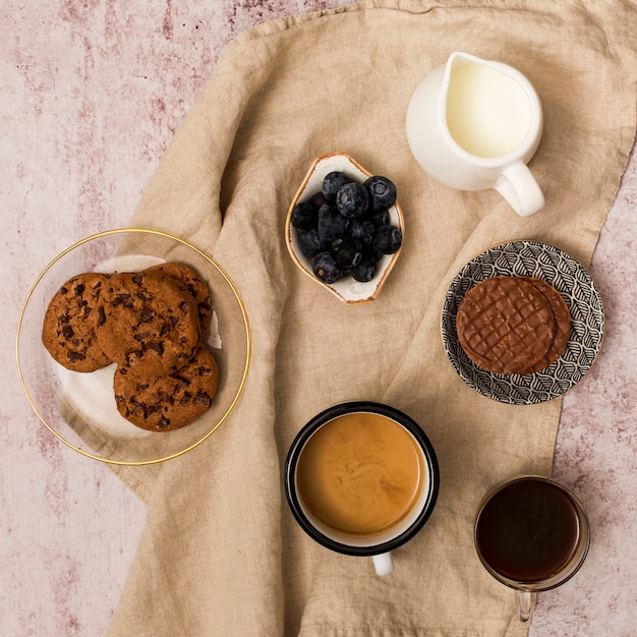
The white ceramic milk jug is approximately 7.6 cm in width.
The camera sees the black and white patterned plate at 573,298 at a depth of 59.6 cm.
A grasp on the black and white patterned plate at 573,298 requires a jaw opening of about 9.8 cm.
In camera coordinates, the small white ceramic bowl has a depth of 58.1 cm.
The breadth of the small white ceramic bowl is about 6.9 cm.
